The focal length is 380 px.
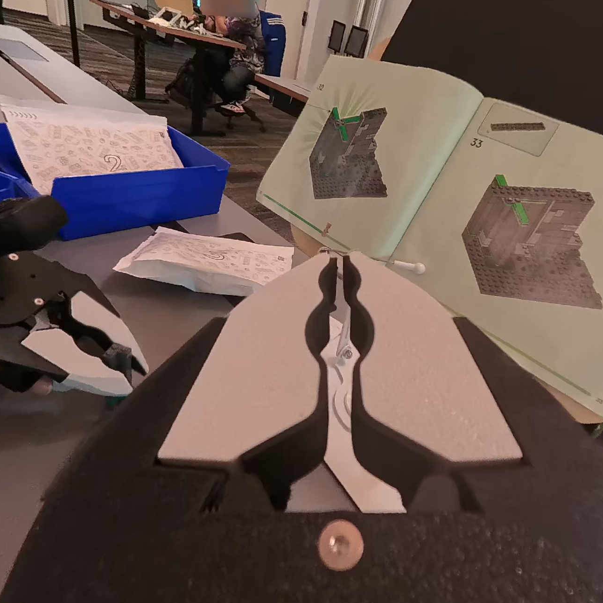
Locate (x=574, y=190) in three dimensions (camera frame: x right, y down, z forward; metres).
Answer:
(0.204, -0.084, 0.254)

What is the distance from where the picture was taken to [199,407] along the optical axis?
0.250 feet

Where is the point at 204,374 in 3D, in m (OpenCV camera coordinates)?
(-0.020, 0.015, 0.083)

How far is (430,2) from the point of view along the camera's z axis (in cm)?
31.9

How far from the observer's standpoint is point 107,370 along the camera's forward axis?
1.121 feet

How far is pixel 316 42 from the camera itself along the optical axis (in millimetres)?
4645

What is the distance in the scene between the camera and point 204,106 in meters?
3.59

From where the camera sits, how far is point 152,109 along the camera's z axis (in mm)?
3663

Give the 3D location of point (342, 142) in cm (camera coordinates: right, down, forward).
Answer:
(4.2, -15.8, 35.6)

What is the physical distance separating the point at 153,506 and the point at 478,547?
4.7 cm

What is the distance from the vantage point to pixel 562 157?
0.848 feet

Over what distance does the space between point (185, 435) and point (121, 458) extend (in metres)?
0.01

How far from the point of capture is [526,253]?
0.890ft

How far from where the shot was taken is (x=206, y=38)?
2.85m
